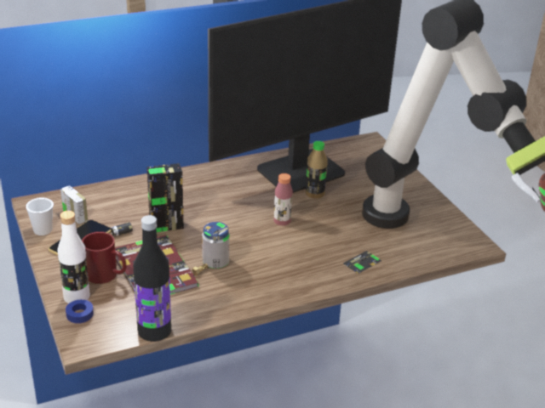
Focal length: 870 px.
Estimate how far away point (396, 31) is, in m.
2.447
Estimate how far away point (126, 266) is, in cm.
204.3
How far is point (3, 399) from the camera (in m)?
2.968
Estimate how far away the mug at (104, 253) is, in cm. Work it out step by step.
Real size ≈ 12.0 cm
Opposite edges: (100, 232), (109, 281)
Apparent size = √((109 − 100)² + (281 − 232)²) = 50 px
Distance = focal length × real size ÷ apparent size = 870 × 12.0 ÷ 50 = 208.8 cm
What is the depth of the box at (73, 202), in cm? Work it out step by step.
Real size ≈ 8.5 cm
Opposite edges: (72, 189), (76, 221)
Apparent size = √((76 − 72)² + (221 − 189)²) = 32 px
Distance = focal length × real size ÷ apparent size = 870 × 8.5 ÷ 32 = 231.1 cm
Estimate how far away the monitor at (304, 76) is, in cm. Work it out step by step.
Real size ≈ 50.6 cm
Opposite edges: (304, 8), (304, 188)
Apparent size = 188 − 8 = 180 px
Distance = focal length × real size ÷ apparent size = 870 × 50.6 ÷ 180 = 244.6 cm
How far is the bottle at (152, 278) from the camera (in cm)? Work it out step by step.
Real size ≈ 7.3 cm
Opposite edges: (133, 279), (168, 278)
Apparent size = √((168 − 133)² + (279 − 278)²) = 35 px
Distance = focal length × real size ÷ apparent size = 870 × 7.3 ÷ 35 = 181.5 cm
